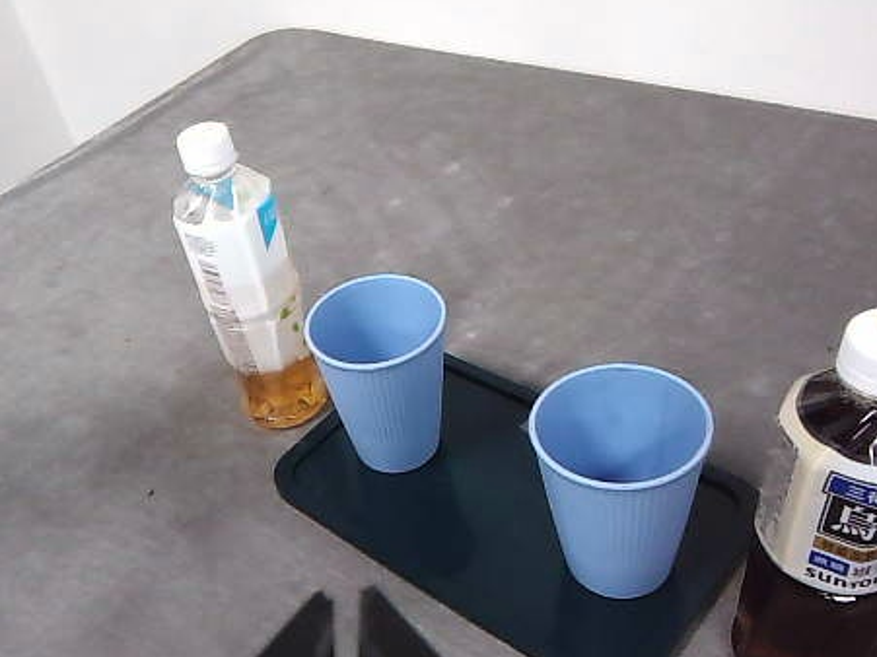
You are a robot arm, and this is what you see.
If you stretched a string from the bottle at pixel <852, 498> straight to the cup at pixel <619, 430>, how long would it be?
Answer: 0.155 m
Check whether the width of the cup at pixel <619, 430> is under 0.13 m. True or false?
Answer: True
How long is the cup at pixel <619, 430>?
Answer: 0.117 m
what depth is the cup at pixel <619, 430> at
Answer: 0.465 m
distance from camera to the bottle at pixel <852, 498>?
Answer: 0.315 m
